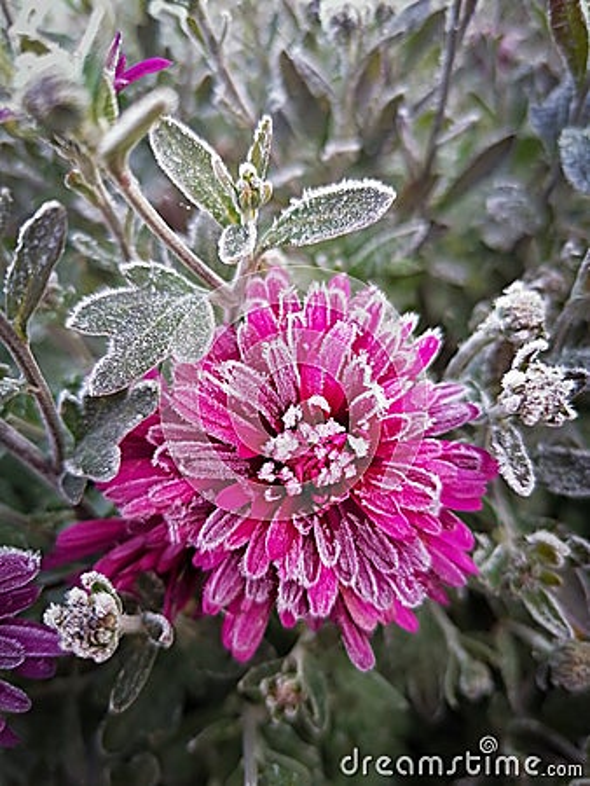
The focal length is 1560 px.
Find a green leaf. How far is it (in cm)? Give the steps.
Pixel: (144, 325)
Edge pixels: (88, 383), (203, 294)
Span in pixels = sqrt((203 - 88)^2 + (383 - 294)^2) = 145 px
Physical span ≈ 2.0 cm
Depth = focal length * physical span / span in pixels = 1560 * 2.0 / 145 = 21.5 cm
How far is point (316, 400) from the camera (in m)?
0.22
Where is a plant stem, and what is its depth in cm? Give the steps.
Pixel: (164, 229)
Edge pixels: (112, 170), (222, 296)
Span in pixels = sqrt((222 - 112)^2 + (296 - 170)^2) = 167 px
Physical span ≈ 2.2 cm
Depth = focal length * physical span / span in pixels = 1560 * 2.2 / 167 = 20.6 cm
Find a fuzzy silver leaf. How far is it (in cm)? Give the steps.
Pixel: (329, 213)
Edge pixels: (260, 241), (393, 191)
Span in pixels = sqrt((393 - 260)^2 + (241 - 191)^2) = 142 px
Physical span ≈ 2.0 cm
Depth = focal length * physical span / span in pixels = 1560 * 2.0 / 142 = 22.0 cm
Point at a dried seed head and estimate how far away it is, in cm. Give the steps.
Pixel: (88, 619)
Edge pixels: (84, 657), (93, 572)
Span in pixels = sqrt((93 - 84)^2 + (657 - 572)^2) = 85 px
Physical span ≈ 1.2 cm
Depth = focal length * physical span / span in pixels = 1560 * 1.2 / 85 = 22.0 cm
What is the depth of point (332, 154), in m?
0.30
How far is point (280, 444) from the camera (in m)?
0.22
